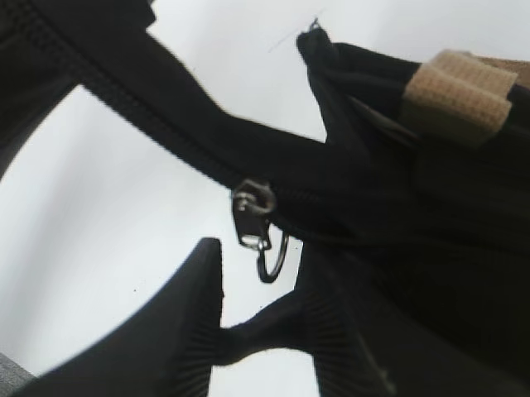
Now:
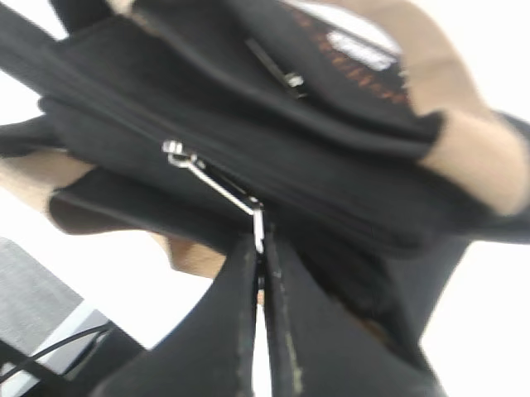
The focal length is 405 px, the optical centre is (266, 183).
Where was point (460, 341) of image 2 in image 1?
out of view
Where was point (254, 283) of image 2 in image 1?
on the gripper
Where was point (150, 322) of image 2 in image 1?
out of view
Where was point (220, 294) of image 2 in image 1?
on the gripper
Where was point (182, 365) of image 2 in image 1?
on the gripper
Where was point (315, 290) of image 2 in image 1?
on the gripper
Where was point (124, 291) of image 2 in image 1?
out of view
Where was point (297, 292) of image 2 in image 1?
on the gripper
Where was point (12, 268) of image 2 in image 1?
out of view
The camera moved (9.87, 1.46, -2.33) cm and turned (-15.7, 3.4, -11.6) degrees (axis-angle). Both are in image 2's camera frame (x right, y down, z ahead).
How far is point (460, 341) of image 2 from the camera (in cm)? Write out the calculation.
In image 1: out of view, so can't triangulate
Estimated depth ~ 29.8 cm
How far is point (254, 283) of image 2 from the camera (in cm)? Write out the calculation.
In image 1: it moves with the camera, so can't triangulate
Estimated depth ~ 9.5 cm
